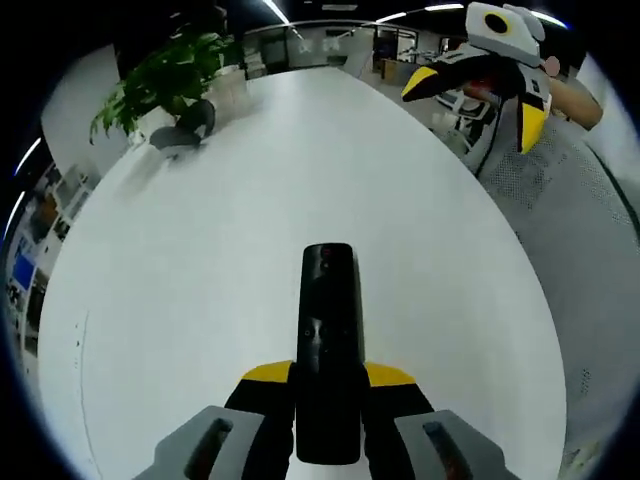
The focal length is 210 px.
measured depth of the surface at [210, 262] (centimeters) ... 18
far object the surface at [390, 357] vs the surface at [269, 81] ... surface at [269, 81]
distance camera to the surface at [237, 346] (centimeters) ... 14
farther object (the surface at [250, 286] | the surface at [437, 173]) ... surface at [437, 173]
